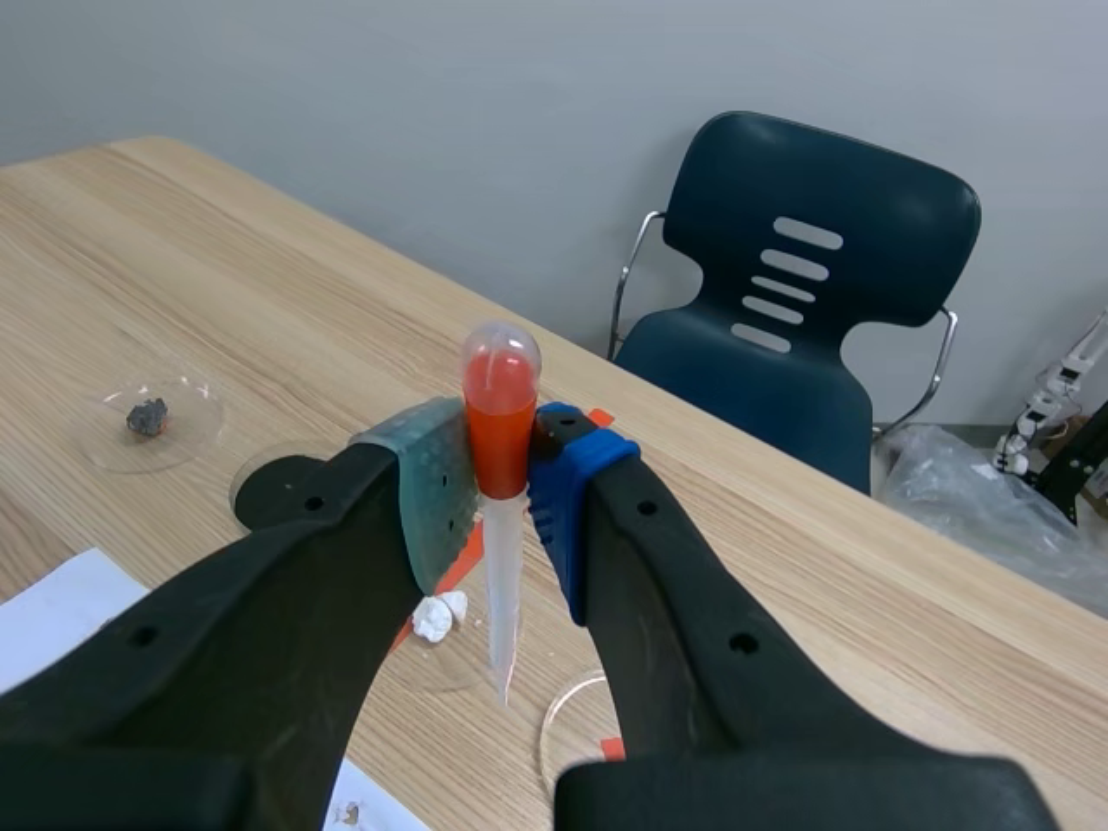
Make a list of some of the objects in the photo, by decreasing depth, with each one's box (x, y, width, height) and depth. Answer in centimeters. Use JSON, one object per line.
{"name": "clear plastic bag", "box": [876, 426, 232, 192], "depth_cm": 157.1}
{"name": "dark blue chair", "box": [609, 113, 371, 380], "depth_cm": 107.1}
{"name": "clear petri dish", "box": [74, 374, 149, 99], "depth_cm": 48.5}
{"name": "clear petri dish", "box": [229, 440, 116, 91], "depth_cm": 45.7}
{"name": "black round disc", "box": [234, 455, 90, 76], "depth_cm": 45.6}
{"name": "orange plastic strip", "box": [390, 409, 225, 242], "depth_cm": 44.6}
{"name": "clear petri dish", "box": [381, 561, 111, 131], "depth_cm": 39.1}
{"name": "clear petri dish", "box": [537, 668, 85, 134], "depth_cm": 37.7}
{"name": "white paper sheet", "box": [0, 549, 428, 282], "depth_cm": 37.4}

